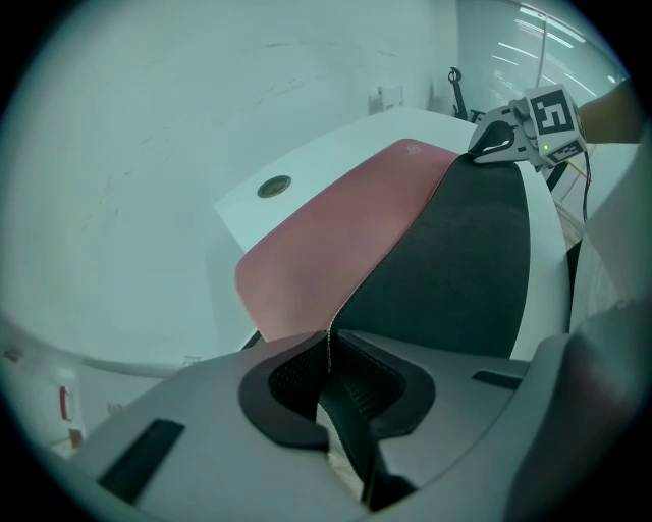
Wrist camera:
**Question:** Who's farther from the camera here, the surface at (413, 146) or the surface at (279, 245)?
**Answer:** The surface at (413, 146)

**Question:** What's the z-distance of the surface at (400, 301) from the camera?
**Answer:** 12.4 centimetres

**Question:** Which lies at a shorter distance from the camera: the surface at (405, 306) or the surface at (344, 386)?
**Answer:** The surface at (344, 386)

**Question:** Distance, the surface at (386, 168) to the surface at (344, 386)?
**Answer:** 28.4 centimetres

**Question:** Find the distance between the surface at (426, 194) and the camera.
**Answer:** 17.6 centimetres

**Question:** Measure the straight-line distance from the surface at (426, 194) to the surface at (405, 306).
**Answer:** 15.3 centimetres

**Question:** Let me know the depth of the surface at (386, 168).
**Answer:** 21.7 centimetres

